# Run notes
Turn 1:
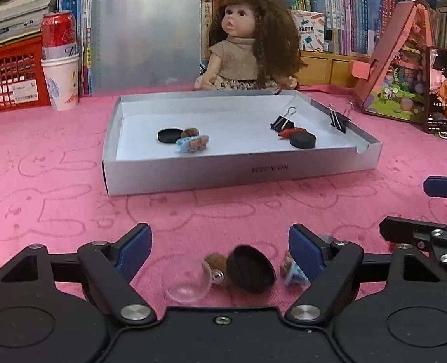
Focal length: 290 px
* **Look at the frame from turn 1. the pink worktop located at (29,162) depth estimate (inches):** 11.7
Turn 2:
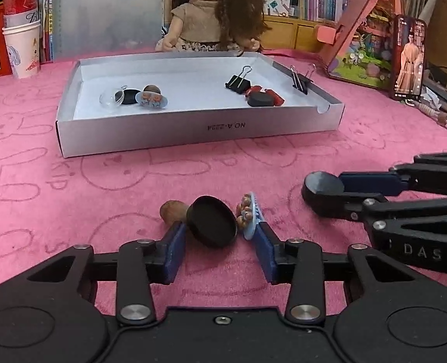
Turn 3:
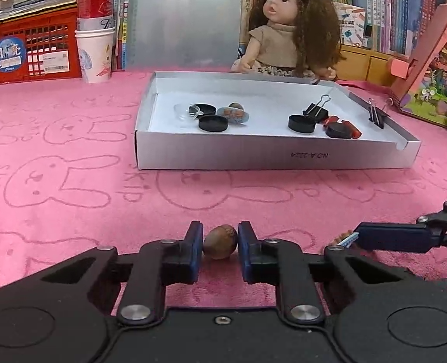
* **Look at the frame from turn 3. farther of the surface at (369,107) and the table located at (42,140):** surface at (369,107)
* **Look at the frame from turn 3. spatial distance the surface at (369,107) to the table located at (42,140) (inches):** 16.4
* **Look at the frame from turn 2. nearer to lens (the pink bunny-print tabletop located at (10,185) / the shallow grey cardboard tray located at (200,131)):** pink bunny-print tabletop
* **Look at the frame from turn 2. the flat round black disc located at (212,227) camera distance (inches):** 6.6
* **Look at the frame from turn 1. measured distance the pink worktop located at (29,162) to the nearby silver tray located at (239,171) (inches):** 9.9
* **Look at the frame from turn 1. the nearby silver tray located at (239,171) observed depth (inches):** 10.5
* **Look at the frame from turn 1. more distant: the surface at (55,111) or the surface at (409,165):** surface at (55,111)
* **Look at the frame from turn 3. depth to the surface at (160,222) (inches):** 7.7
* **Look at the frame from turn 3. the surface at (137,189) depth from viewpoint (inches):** 8.7
